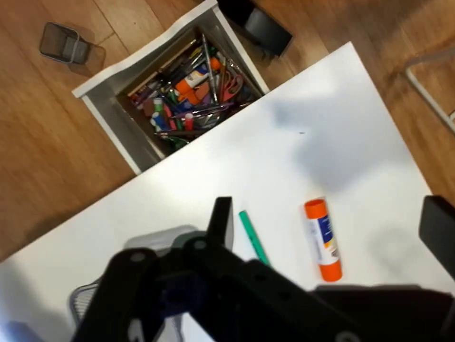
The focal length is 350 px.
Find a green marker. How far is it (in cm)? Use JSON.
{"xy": [253, 237], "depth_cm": 44.9}
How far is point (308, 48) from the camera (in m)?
1.157
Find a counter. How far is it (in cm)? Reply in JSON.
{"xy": [230, 166], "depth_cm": 44.5}
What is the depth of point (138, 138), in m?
0.797
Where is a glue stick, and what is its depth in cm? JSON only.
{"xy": [323, 239], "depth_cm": 43.0}
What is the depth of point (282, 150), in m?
0.442
